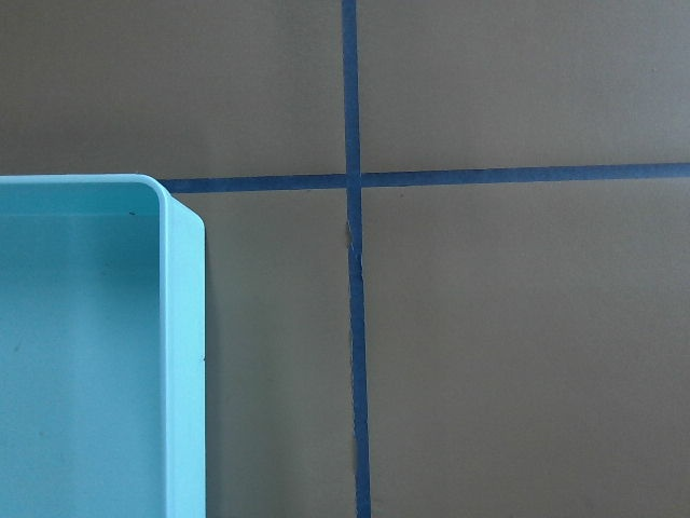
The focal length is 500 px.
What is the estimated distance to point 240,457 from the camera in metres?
0.357

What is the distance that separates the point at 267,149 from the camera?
0.356 meters

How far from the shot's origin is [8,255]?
34.9 centimetres

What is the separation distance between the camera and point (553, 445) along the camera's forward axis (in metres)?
0.358

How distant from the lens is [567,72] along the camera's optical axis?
0.358 metres

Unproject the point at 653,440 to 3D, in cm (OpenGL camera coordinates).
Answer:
(22.3, -13.3, -35.8)

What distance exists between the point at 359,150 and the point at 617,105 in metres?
0.189

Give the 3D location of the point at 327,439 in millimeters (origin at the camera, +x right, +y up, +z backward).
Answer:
(-13, -131, -357)

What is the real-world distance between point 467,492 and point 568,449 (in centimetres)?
7.9

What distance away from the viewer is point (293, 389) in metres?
0.357

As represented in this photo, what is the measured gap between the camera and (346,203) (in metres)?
0.357

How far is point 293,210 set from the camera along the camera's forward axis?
0.357m

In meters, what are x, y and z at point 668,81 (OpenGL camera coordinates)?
(0.234, 0.127, -0.358)

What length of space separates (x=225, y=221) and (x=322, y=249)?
0.237 feet

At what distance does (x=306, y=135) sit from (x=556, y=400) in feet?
0.861

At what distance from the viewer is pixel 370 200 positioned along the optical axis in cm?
35.7

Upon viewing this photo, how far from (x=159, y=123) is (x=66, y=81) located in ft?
0.240

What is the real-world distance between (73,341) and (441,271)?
0.264 meters
